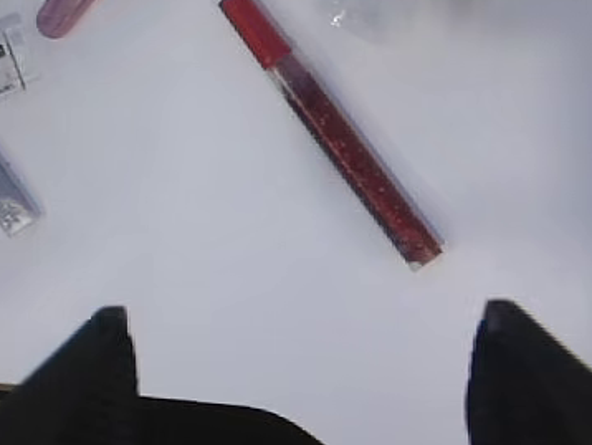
Question: From the surface at (478, 214), how far is the red glue @ (328, 129), in centimeters?
Answer: Around 6.7cm.

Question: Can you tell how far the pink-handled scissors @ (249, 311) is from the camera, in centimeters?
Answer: The camera can't see the pink-handled scissors from here.

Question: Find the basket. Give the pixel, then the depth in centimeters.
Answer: I don't see the basket anywhere in the frame.

